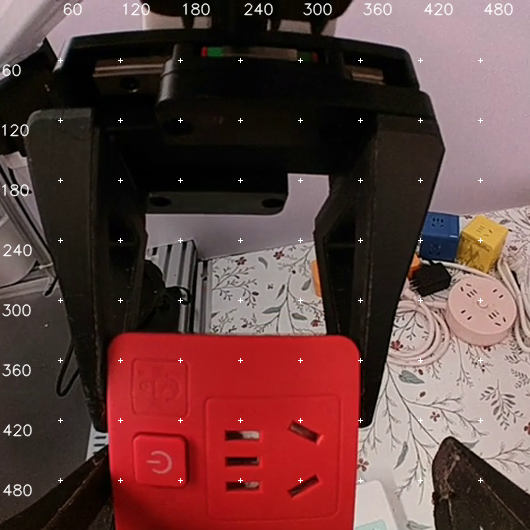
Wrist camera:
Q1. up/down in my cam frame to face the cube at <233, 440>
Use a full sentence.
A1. In the camera picture, the jaws need to travel toward the cube at <233, 440> by going up.

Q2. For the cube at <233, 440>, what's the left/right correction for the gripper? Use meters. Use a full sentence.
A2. Measured left/right from the fingertips, the cube at <233, 440> sits 0.010 meters to the left.

